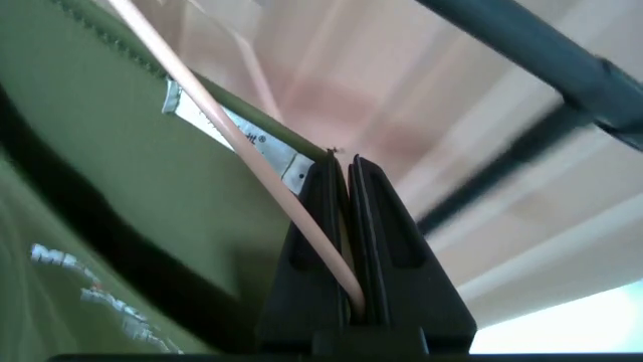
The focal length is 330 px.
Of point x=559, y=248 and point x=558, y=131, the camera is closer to point x=558, y=131.
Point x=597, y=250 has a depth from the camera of 0.672m.
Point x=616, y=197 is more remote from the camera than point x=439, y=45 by 0.155m.
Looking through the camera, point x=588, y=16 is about 0.360m away.
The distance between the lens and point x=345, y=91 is 0.477m.
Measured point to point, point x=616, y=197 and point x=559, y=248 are 0.176m apart.
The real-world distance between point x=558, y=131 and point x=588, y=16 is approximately 0.282m.
